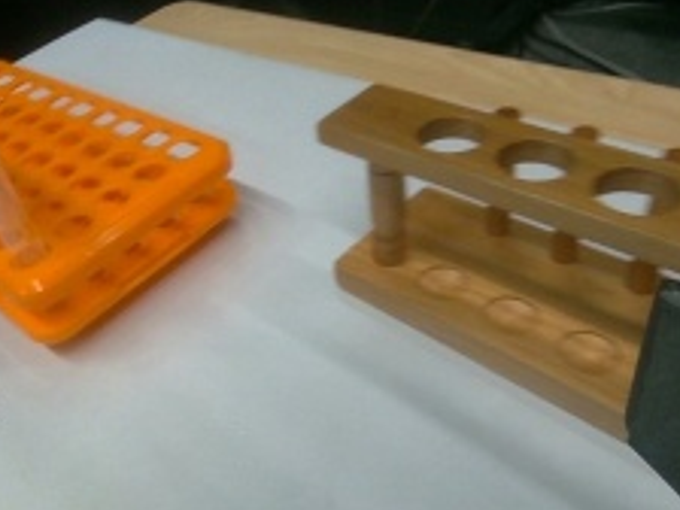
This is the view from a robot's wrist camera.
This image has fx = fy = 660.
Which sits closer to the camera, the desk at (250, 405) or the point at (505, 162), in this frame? the point at (505, 162)
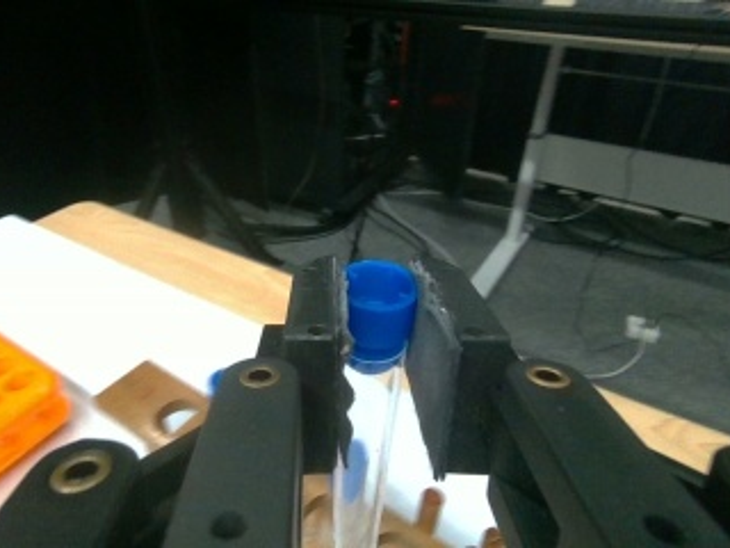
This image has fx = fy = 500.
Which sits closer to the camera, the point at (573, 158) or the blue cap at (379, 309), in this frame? the blue cap at (379, 309)
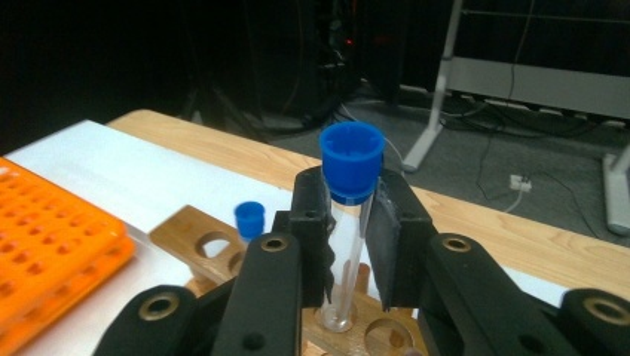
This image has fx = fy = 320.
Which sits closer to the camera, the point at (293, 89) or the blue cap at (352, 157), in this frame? the blue cap at (352, 157)
